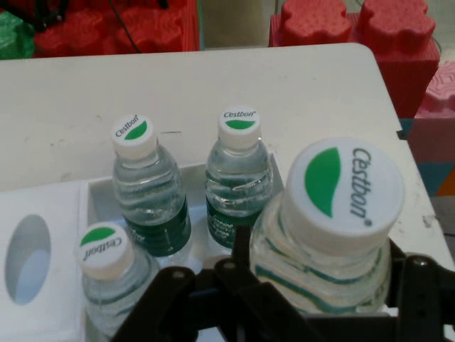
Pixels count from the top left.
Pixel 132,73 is 0.0 in above the tabletop.
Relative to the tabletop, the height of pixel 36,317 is 3.0 in.
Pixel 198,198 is 0.7 in above the tabletop.
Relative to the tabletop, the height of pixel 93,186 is 3.0 in.
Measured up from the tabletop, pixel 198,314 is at 11.4 in.
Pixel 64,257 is 3.0 in above the tabletop.
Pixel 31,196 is 3.0 in above the tabletop.
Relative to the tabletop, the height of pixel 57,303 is 3.0 in.
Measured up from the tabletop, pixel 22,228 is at 2.6 in.
